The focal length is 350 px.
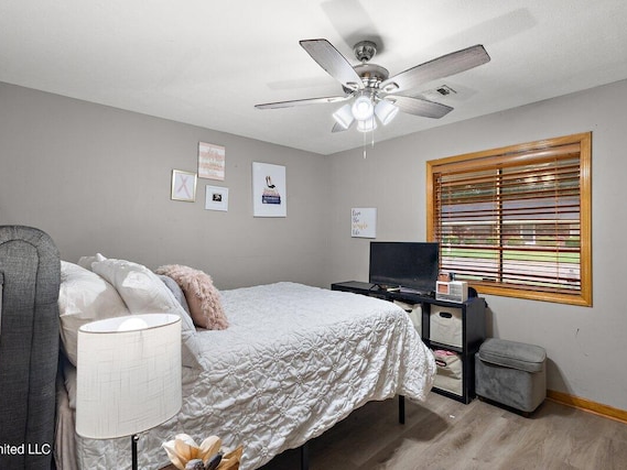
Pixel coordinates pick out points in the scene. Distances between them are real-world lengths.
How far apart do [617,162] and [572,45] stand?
1.07 m

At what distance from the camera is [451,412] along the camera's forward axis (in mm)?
2754

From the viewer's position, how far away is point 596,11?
1.77 meters

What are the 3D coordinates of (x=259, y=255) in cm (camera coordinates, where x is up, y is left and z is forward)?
(-25, 63, 404)

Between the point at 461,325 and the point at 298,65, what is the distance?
7.93 ft

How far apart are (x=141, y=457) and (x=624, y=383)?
3.22 meters

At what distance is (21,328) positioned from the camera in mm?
1024

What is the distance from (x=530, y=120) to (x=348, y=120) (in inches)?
69.4

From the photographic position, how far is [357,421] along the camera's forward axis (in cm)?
258

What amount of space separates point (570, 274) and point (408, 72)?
7.53 ft

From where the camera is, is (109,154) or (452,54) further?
(109,154)

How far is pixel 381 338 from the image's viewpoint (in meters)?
2.35

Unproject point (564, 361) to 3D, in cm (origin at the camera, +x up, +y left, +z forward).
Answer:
(-103, -204, 287)

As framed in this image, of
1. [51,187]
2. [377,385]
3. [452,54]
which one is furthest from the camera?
[51,187]

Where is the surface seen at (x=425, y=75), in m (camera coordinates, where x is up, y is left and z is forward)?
(0.84, -0.59, 1.84)

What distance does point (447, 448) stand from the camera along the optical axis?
7.44 feet

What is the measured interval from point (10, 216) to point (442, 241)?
3815 mm

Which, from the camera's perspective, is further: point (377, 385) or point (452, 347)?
point (452, 347)

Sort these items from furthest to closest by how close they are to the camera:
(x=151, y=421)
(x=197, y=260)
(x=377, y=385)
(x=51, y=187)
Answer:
(x=197, y=260) → (x=51, y=187) → (x=377, y=385) → (x=151, y=421)

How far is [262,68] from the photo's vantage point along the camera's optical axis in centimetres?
233

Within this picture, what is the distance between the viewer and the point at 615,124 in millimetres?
2639

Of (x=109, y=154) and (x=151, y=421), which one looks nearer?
(x=151, y=421)

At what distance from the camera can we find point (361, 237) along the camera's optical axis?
434 centimetres
